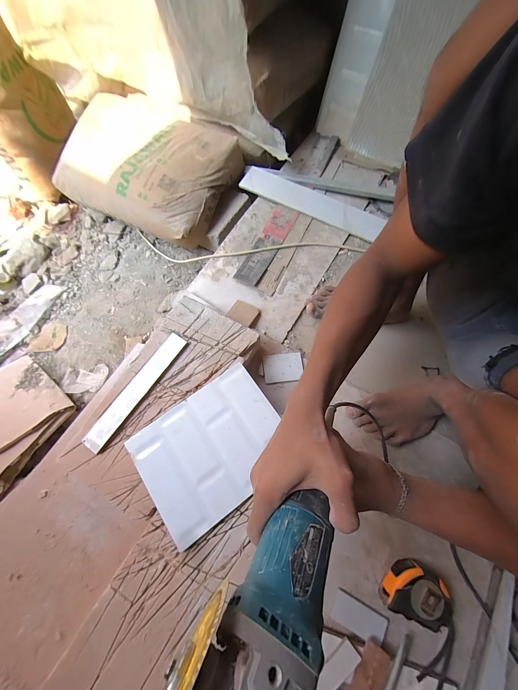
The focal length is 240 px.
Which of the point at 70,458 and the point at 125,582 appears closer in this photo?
the point at 125,582

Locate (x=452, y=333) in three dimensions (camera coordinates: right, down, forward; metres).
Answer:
(0.341, -0.019, 0.419)

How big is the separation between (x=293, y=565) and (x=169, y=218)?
757 millimetres

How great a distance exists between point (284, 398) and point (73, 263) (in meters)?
0.937

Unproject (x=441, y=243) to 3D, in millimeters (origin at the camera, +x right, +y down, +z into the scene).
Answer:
(176, -98, 229)

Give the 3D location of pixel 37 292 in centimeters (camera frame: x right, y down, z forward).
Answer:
(-77.8, -18.7, 83.7)

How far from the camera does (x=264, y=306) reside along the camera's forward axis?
0.596 meters

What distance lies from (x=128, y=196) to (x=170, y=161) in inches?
6.01

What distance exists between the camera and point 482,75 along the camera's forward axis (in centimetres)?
17.9

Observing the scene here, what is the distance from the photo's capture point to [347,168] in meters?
0.750

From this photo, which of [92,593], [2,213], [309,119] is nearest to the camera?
[92,593]

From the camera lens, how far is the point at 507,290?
347 millimetres

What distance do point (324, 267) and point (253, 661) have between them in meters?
0.655

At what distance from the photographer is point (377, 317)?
0.323 m

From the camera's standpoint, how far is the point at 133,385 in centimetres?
45.3

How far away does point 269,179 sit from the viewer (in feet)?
2.346

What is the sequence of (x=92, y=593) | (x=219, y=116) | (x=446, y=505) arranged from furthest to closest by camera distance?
(x=219, y=116) > (x=92, y=593) > (x=446, y=505)

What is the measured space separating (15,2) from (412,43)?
39.23 inches

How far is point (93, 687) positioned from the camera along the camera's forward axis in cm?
32.9

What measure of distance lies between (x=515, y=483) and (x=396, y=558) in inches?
14.88

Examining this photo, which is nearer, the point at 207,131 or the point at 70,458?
the point at 70,458

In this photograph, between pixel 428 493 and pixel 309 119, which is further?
pixel 309 119

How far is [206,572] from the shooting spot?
367mm
